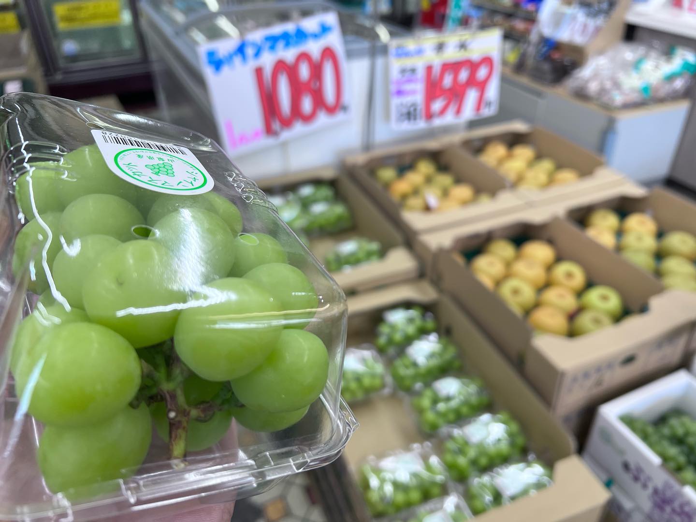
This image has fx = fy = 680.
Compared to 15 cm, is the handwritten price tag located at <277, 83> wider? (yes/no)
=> Yes.
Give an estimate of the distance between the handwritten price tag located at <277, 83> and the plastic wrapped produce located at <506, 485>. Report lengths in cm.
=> 77.8
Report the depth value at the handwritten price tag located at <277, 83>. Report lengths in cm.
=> 122.8
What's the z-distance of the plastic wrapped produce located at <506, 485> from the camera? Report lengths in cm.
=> 90.8
